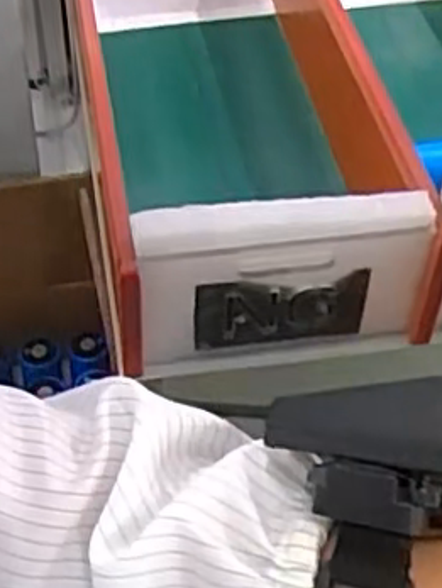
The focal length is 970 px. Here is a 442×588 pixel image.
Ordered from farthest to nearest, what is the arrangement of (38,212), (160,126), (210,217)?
(38,212)
(160,126)
(210,217)

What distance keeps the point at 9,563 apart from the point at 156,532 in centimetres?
5.3

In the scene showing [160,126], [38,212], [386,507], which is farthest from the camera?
[38,212]

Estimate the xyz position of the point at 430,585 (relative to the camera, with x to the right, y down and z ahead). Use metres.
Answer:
(0.060, 0.084, 0.292)

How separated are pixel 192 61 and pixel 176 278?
0.36 meters

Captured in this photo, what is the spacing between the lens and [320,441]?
1.001 feet

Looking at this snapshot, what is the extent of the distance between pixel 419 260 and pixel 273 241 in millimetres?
86

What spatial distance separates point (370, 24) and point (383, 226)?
0.39m

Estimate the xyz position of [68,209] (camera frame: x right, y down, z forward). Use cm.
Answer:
(-14.2, -7.9, 89.6)

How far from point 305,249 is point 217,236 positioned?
0.169 feet

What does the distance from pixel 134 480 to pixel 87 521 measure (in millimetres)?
21

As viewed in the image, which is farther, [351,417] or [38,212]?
[38,212]

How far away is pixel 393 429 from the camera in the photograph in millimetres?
288

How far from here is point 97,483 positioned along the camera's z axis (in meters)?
0.32

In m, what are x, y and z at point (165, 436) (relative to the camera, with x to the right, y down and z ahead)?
(-0.019, 0.048, 0.327)

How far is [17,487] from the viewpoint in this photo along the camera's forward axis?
319 mm

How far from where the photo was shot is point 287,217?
53.3 cm

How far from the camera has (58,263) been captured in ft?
3.07

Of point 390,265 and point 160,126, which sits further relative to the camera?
point 160,126

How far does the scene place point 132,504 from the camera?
31.0 centimetres

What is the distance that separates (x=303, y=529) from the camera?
0.31 metres

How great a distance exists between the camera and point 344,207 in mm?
543
